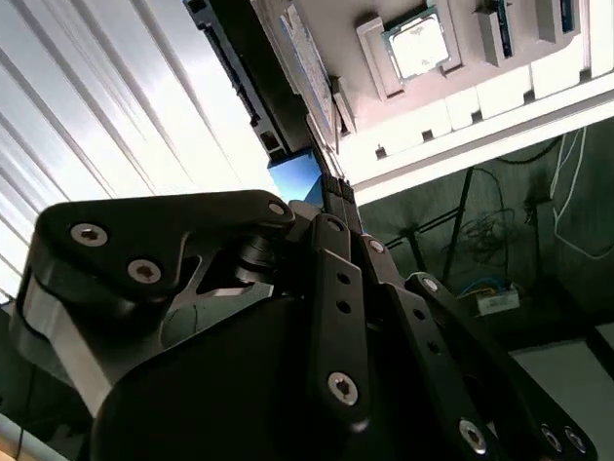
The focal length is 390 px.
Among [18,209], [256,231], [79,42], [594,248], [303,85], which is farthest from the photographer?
[594,248]

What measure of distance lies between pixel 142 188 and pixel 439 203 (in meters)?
1.123

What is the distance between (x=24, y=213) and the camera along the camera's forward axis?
14.53 inches

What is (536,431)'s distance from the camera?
80mm

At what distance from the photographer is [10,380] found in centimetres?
179.3

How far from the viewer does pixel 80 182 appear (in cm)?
34.8

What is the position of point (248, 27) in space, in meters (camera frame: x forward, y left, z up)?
(0.136, 0.021, 0.072)

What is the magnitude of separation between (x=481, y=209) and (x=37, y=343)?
4.611 feet

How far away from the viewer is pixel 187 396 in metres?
0.060

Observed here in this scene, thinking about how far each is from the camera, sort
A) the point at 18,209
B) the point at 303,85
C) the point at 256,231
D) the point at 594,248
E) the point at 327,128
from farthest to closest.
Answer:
1. the point at 594,248
2. the point at 18,209
3. the point at 327,128
4. the point at 303,85
5. the point at 256,231

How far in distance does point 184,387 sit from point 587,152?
58.61 inches

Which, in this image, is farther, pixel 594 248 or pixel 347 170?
pixel 594 248

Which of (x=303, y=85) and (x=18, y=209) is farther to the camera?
(x=18, y=209)

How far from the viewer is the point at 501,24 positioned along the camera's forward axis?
0.244 meters

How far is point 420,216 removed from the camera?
1.334 meters

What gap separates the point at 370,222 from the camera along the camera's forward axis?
1.353 m

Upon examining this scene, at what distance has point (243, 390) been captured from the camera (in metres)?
0.065

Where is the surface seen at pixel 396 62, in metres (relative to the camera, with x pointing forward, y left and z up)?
(0.269, -0.063, 0.118)

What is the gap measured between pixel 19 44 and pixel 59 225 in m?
0.305

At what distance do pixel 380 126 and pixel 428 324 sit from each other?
248 mm

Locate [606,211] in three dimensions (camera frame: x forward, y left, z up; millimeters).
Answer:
(1329, -1039, 64)

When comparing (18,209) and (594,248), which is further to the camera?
(594,248)

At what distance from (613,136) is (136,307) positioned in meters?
1.516
